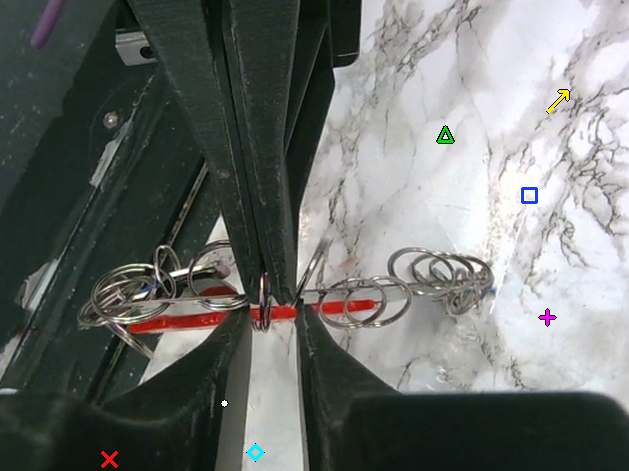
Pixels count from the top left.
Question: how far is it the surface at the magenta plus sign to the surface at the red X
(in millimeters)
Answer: About 273 mm.

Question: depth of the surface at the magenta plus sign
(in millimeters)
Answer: About 269 mm.

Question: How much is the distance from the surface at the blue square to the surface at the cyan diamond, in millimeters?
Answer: About 224 mm.

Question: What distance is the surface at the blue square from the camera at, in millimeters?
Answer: About 288 mm.

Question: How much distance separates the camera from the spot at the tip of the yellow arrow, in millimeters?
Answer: About 302 mm.

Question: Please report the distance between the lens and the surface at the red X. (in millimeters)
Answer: About 43 mm.

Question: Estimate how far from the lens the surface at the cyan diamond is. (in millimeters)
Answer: About 270 mm.

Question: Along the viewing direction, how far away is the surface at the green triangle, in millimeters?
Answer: About 305 mm.

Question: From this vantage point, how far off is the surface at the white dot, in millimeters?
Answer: About 87 mm.

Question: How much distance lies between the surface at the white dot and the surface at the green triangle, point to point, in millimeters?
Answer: About 258 mm.

